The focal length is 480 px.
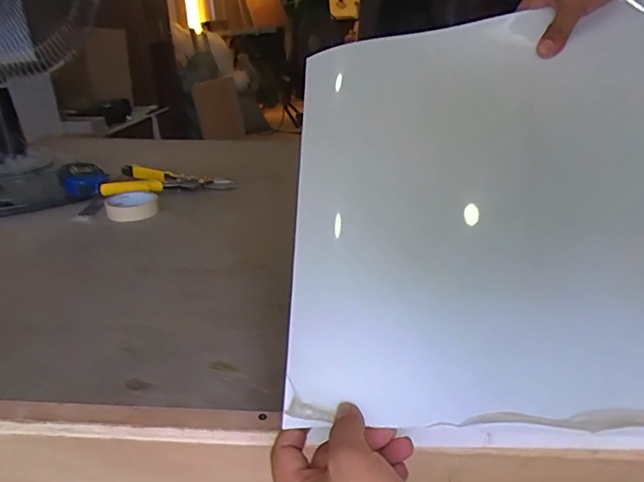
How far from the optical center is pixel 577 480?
0.396m

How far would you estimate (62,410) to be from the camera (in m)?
0.410

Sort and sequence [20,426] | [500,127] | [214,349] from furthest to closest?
[500,127] → [214,349] → [20,426]

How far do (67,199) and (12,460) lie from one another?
0.546m

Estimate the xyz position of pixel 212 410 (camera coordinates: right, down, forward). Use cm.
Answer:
(-9.3, 14.4, 40.6)

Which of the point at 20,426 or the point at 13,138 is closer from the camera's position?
the point at 20,426

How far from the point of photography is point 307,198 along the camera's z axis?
494 mm

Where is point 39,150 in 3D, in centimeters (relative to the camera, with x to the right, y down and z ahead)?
(-60.1, -19.3, 101.7)

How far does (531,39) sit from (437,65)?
0.358 feet

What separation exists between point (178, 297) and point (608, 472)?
470 mm

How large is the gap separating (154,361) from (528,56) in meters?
0.533

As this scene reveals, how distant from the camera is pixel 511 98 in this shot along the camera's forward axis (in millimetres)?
568

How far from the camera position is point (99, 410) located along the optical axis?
410mm

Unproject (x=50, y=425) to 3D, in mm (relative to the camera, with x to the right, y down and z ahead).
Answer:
(-230, 156, 405)

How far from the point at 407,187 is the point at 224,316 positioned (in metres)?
0.263

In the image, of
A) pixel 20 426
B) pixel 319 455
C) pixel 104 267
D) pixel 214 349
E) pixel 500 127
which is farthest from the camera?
pixel 104 267

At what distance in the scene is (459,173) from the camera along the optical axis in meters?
0.578

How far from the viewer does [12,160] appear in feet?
3.053

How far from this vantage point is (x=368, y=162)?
553 mm

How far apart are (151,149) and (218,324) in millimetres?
785

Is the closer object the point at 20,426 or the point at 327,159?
the point at 20,426

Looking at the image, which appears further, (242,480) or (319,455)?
(242,480)

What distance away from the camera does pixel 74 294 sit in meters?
0.587
